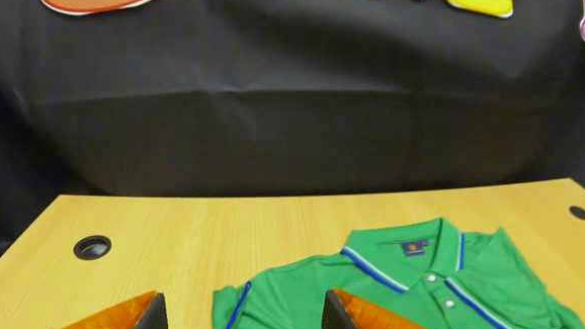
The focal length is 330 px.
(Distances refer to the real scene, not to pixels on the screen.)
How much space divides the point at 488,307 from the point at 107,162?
21.74 inches

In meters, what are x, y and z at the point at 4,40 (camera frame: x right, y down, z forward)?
(-0.438, -0.227, 0.316)

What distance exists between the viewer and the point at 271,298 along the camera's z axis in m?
0.291

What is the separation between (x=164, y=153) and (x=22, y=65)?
0.957 ft

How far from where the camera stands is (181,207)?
0.450 m

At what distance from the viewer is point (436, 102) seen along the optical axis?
0.465 meters

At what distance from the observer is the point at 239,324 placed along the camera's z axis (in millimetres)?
254

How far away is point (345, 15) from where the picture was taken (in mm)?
404

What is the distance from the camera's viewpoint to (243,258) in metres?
0.351

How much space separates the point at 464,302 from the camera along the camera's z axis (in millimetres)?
276

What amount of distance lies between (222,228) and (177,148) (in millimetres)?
151

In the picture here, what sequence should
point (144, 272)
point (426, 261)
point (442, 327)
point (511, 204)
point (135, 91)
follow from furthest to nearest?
point (511, 204)
point (135, 91)
point (426, 261)
point (144, 272)
point (442, 327)

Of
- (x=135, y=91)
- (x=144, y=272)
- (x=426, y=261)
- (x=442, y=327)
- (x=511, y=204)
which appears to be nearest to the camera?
(x=442, y=327)

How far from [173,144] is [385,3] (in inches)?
15.34

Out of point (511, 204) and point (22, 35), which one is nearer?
point (22, 35)

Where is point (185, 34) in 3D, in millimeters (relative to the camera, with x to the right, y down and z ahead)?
(-140, -202, 390)

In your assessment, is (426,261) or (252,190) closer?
(426,261)

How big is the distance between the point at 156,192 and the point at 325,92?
312 mm

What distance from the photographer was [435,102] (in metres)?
0.465

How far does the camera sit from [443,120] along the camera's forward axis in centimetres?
47.9

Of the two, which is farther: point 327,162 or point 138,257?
point 327,162

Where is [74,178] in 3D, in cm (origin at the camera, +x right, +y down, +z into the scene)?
(-36.1, 2.6, 45.0)

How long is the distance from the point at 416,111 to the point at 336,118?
129 millimetres
